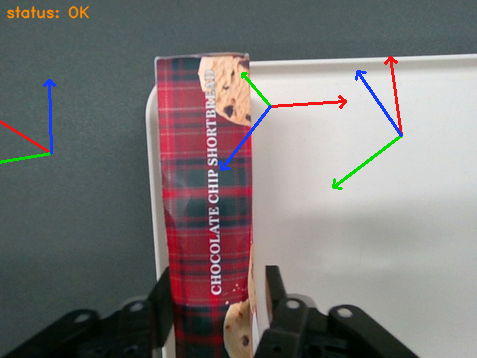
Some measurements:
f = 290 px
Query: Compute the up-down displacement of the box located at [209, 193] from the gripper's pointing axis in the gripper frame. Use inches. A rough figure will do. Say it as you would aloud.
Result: up: two inches
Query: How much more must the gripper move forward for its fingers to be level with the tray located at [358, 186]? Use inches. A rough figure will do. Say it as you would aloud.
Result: two inches
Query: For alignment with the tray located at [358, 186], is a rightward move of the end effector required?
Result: yes
